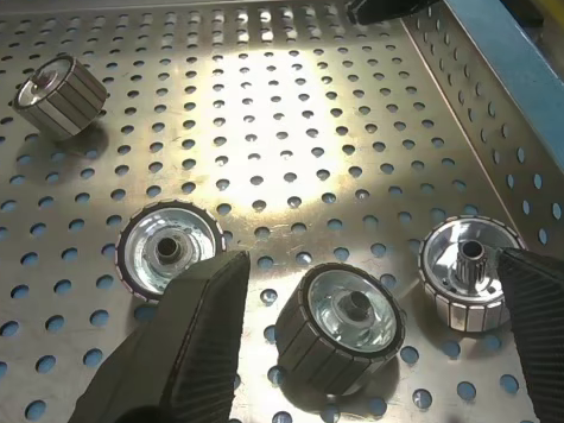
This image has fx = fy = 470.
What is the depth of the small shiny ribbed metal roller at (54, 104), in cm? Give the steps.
Physical span ≈ 3.4 cm
Edges: (34, 125), (88, 71)
Span in the image = sqrt((88 - 34)^2 + (125 - 71)^2) = 76 px
Depth = focal length * physical span / span in the image = 470 * 3.4 / 76 = 21.0 cm
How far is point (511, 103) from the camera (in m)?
0.188
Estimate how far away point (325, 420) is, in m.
0.140
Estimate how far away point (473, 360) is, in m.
0.153
